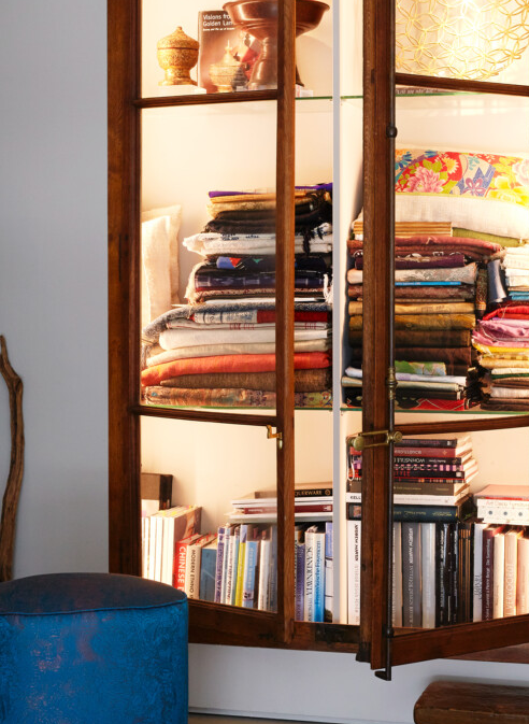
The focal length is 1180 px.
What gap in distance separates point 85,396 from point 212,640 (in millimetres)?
840

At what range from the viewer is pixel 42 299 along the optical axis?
3725 mm

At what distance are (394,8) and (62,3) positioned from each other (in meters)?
1.19

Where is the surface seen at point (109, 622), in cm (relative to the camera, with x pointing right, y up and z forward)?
(-37, -61, 281)

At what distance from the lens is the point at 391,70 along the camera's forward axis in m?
3.01

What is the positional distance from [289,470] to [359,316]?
507 millimetres

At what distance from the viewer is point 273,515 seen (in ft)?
10.9

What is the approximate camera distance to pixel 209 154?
3.39 m

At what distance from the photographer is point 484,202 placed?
3.30 metres

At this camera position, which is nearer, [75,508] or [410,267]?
[410,267]

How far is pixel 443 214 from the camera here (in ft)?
10.6

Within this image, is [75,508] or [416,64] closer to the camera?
[416,64]

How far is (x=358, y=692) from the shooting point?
360 cm

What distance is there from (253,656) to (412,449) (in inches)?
35.3

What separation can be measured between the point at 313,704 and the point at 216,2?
6.91ft

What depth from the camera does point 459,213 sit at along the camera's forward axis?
10.7ft

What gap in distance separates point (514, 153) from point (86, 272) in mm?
1350

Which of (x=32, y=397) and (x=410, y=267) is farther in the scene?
(x=32, y=397)

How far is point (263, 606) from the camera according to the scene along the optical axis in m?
3.36

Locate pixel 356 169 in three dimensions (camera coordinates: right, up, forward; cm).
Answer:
(28, 58, 351)

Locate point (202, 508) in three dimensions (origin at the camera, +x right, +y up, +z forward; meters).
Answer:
(-0.18, -0.43, 3.48)
